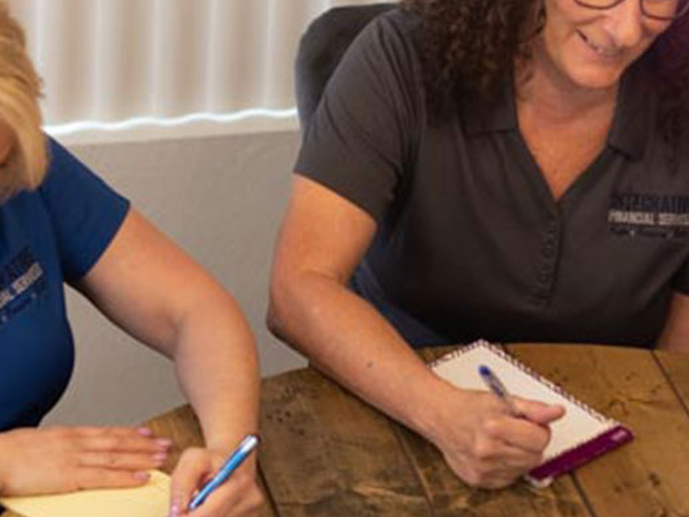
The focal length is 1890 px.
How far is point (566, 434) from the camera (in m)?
2.221
